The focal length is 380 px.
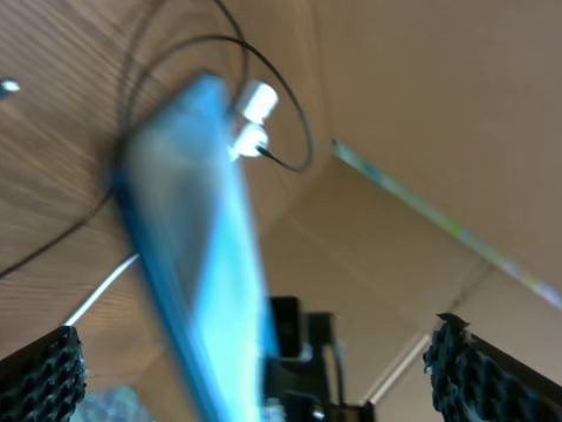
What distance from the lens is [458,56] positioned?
0.49 meters

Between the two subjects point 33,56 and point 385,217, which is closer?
point 33,56

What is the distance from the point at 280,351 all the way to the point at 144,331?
644 mm

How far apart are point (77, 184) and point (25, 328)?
0.25 metres

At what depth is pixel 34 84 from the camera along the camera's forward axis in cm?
32.1

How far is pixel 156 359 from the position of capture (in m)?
0.96

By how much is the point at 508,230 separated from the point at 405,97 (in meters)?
0.34

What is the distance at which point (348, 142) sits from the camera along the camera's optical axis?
93.4 cm

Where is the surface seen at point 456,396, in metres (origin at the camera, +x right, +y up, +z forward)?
(0.038, -0.041, 0.086)

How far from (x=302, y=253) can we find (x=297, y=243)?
30 millimetres

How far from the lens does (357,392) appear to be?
0.87 meters

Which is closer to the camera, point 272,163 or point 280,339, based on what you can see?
point 280,339

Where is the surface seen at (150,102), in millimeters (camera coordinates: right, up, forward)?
(-155, 129, 439)

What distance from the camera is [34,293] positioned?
1.566ft

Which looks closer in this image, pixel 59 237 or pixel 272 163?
pixel 59 237

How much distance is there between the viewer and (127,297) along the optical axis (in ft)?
2.17

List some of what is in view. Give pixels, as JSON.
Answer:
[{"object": "phone", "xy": [192, 247]}]

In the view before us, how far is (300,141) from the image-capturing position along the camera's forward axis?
0.83 metres
